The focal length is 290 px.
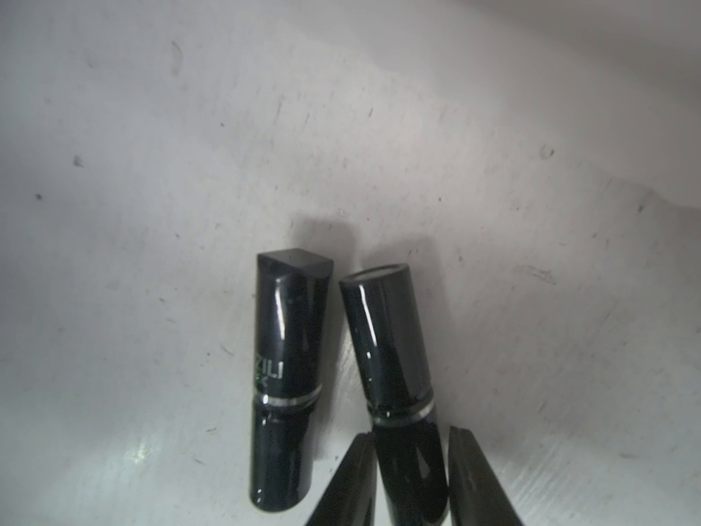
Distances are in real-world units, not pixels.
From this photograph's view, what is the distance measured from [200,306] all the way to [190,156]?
46 millimetres

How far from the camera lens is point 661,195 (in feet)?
0.232

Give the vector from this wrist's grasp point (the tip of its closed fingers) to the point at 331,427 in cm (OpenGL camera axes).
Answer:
(-2.5, -0.1, -1.6)

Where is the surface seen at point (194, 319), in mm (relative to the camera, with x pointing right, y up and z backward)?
(-53, -19, -110)

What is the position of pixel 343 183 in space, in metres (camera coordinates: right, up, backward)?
(-0.001, 0.022, -0.091)

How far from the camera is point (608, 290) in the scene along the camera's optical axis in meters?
0.078

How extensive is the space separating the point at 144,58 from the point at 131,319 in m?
0.079

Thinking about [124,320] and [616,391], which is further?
[124,320]

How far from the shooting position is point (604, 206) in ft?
0.246

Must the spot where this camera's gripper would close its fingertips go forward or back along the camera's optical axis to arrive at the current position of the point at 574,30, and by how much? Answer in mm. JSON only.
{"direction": "back", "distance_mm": 20}

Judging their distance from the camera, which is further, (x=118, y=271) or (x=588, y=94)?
(x=118, y=271)

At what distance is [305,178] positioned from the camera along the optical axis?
0.094 metres

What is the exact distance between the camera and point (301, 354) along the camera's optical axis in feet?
0.288

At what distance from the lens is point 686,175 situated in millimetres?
69

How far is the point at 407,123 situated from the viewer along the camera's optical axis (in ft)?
0.276

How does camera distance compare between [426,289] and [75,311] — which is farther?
[75,311]

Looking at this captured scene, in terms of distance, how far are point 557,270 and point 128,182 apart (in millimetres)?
138

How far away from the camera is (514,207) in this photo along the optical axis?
81mm

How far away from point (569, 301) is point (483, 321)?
0.086 feet

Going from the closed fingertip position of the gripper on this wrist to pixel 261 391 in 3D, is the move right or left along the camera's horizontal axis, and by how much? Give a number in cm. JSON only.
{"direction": "left", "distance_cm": 4.4}

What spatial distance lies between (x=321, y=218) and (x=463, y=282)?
0.048 meters

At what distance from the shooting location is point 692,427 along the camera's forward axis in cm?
7.6

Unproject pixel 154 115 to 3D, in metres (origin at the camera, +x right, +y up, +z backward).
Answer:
(-0.059, 0.042, -0.102)

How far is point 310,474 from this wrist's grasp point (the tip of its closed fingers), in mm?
35

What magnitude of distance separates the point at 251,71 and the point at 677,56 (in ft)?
0.375
